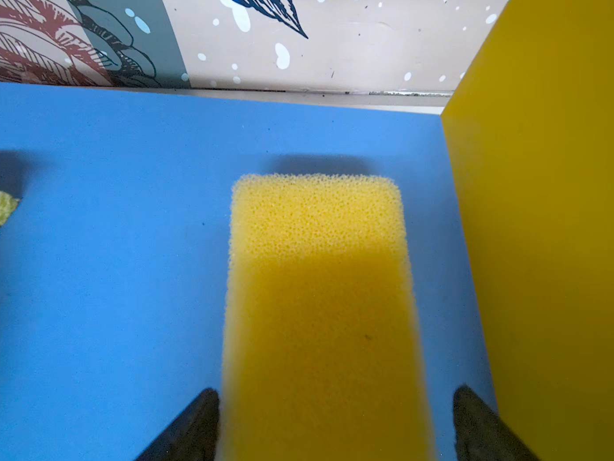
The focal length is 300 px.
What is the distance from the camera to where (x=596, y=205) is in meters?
0.08

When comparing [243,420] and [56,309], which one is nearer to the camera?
[243,420]

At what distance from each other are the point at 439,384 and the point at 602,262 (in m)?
0.07

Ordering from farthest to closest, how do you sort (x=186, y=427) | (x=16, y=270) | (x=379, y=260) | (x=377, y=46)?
1. (x=377, y=46)
2. (x=16, y=270)
3. (x=379, y=260)
4. (x=186, y=427)

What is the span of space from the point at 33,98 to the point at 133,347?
0.13 m

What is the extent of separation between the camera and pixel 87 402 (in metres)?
0.12

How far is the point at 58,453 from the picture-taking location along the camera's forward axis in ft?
0.37

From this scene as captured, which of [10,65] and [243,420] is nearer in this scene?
[243,420]

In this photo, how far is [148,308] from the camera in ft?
0.43

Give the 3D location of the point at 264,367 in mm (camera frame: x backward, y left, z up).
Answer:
(-98, 13, -41)

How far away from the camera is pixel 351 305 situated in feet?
0.35

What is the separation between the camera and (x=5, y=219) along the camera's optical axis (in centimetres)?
14.2

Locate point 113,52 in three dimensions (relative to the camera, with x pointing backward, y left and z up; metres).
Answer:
(-0.353, 0.210, 0.183)

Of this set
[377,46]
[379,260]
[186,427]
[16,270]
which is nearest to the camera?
[186,427]

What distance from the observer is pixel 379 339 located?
0.10m

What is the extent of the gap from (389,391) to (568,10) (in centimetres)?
13.2

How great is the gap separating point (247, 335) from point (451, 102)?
157 mm

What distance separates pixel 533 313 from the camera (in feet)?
0.33

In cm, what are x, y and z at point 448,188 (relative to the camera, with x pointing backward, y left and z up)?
(-15.7, -7.9, 2.2)

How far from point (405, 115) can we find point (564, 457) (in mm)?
161

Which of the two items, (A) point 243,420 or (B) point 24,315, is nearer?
(A) point 243,420

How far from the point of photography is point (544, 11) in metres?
0.10

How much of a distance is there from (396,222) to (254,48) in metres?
0.32
